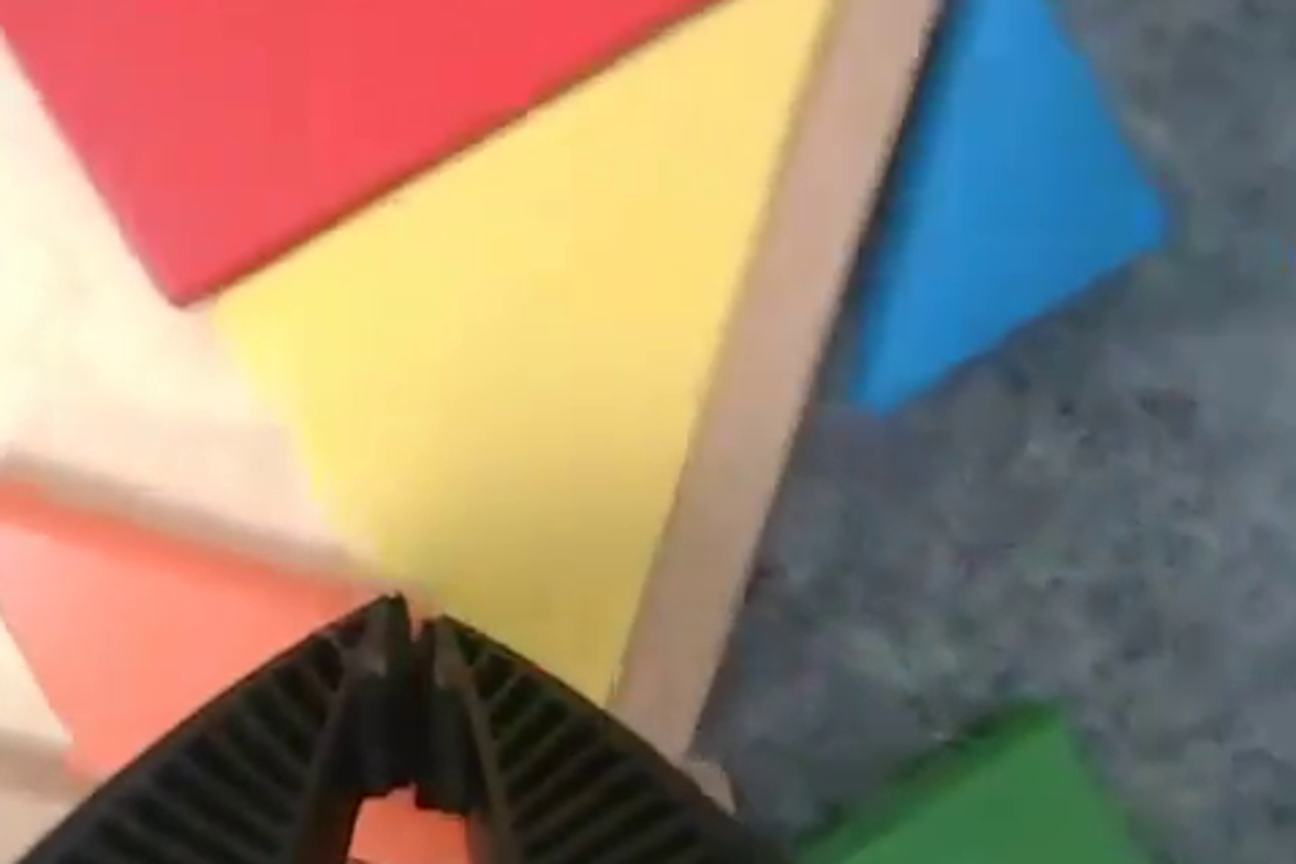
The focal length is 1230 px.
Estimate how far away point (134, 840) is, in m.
0.091
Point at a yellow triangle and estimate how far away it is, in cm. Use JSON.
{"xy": [539, 395], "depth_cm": 11.9}
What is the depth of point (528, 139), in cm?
11.5
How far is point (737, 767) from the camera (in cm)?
13.7
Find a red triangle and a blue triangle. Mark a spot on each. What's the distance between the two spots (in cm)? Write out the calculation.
Red triangle: at (294, 17), depth ≈ 11.2 cm
Blue triangle: at (990, 175), depth ≈ 11.6 cm
Gap across the image ≈ 6.6 cm
Depth gap = 11.6 − 11.2 = 0.4 cm
Distance = √(gap across the image² + depth gap²) = √(6.6² + 0.4²) = 6.6 cm
